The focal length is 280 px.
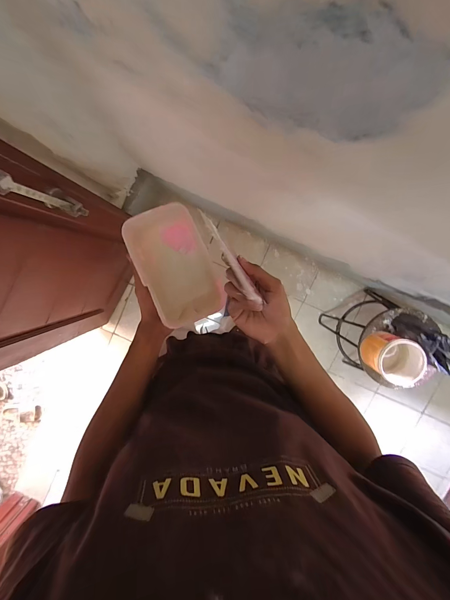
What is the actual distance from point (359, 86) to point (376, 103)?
0.103 feet

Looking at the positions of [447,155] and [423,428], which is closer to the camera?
[447,155]

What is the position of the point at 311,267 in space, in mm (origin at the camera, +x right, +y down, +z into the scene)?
(460, -174, 1486)

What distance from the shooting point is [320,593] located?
170 mm

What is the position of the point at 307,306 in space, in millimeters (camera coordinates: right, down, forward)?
(452, 35, 1533)

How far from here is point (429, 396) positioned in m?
1.55

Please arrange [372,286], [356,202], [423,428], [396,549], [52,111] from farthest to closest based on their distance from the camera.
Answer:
[423,428] > [372,286] > [356,202] > [52,111] > [396,549]

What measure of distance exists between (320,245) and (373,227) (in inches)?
11.34

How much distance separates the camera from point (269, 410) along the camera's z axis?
360 mm

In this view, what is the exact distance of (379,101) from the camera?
0.32m

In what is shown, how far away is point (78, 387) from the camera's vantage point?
1.71 meters

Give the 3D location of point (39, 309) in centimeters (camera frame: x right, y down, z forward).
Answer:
(-56.1, 2.9, 84.5)

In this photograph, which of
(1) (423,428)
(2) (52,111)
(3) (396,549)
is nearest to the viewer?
(3) (396,549)

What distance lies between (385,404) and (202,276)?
1550 millimetres

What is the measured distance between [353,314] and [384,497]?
133.9 centimetres

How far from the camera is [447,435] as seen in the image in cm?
159.1

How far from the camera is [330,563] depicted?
0.19 meters

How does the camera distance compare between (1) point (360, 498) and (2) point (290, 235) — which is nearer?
(1) point (360, 498)

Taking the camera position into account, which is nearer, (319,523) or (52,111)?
(319,523)

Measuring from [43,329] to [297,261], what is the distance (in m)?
1.17

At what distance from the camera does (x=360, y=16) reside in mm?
243

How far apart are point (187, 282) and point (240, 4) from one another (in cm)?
35.5

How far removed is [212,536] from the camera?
207mm
